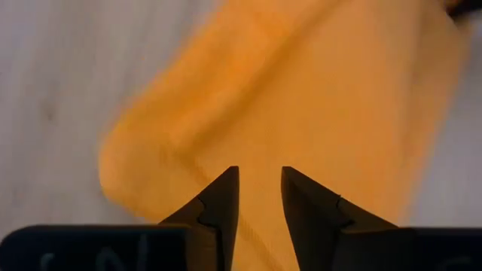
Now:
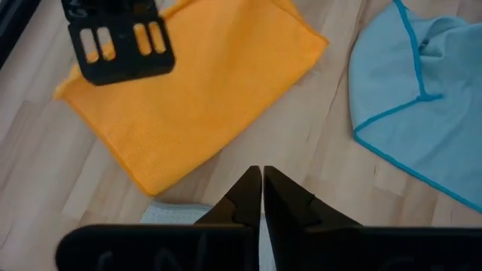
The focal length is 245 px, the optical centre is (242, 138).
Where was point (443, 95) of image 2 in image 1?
out of view
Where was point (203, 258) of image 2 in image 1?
on the gripper
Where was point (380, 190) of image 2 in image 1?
out of view
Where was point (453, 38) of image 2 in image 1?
out of view
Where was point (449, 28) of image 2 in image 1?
out of view
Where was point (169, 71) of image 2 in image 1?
moved
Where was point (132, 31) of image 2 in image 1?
moved
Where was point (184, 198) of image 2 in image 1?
out of view
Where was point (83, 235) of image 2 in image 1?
on the gripper
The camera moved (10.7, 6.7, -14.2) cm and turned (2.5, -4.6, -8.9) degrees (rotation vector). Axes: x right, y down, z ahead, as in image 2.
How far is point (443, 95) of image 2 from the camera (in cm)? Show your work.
In image 1: out of view, so can't triangulate
Estimated depth ≈ 33.9 cm
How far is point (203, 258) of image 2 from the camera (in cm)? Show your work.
In image 1: it moves with the camera, so can't triangulate
Estimated depth ≈ 3.5 cm
